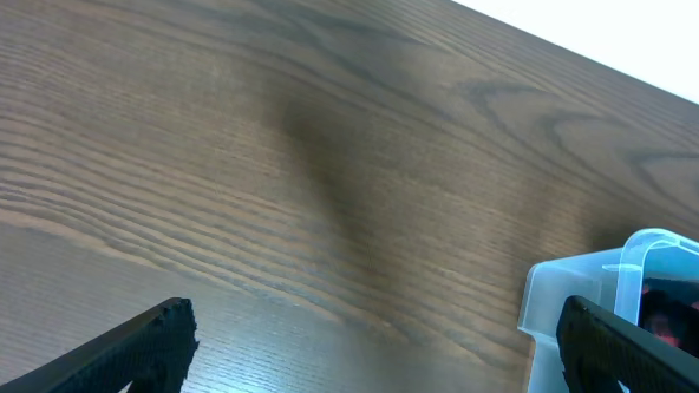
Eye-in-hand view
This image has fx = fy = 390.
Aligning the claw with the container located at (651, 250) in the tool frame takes 191 mm right and 82 mm down.
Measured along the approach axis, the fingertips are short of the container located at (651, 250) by 140 mm.
